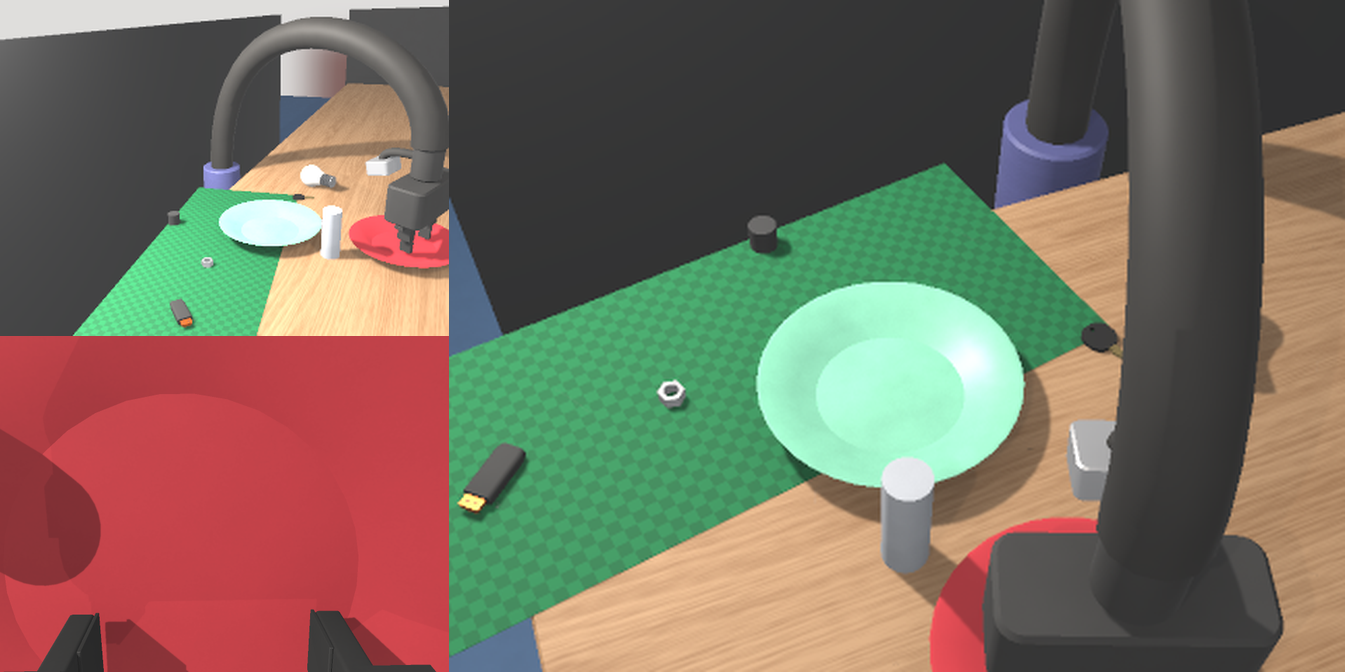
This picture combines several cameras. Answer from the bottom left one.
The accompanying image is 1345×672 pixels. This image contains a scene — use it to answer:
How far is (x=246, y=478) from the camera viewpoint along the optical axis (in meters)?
0.114

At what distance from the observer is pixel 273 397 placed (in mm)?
108

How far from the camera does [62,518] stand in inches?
4.50

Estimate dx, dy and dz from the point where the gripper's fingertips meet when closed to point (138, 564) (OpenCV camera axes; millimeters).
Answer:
(-19, -21, 2)

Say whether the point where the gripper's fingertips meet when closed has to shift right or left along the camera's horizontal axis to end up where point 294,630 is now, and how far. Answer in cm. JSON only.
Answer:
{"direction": "right", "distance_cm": 2.5}

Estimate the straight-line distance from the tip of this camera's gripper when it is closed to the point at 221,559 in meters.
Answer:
0.023

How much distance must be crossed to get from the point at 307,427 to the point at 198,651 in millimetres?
71

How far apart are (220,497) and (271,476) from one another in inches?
0.58

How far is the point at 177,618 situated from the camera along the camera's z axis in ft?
0.403

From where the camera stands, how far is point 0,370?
97mm

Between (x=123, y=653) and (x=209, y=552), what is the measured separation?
40 millimetres

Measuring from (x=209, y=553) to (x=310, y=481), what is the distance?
3.4 cm

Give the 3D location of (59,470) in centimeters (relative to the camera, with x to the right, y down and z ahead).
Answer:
(-4.3, -0.9, 11.1)

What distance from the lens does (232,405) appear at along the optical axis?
11.0 centimetres

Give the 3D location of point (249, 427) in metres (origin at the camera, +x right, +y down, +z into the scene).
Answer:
(0.007, -0.020, 0.111)

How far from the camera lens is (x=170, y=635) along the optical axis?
0.406ft

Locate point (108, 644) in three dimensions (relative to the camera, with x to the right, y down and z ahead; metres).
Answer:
(-0.034, 0.041, 0.124)

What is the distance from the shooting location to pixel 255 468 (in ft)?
0.373

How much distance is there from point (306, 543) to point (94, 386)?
2.72 inches

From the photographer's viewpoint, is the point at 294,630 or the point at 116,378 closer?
the point at 116,378

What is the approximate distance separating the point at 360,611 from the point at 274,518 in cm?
3.7

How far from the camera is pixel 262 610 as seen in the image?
0.405 ft
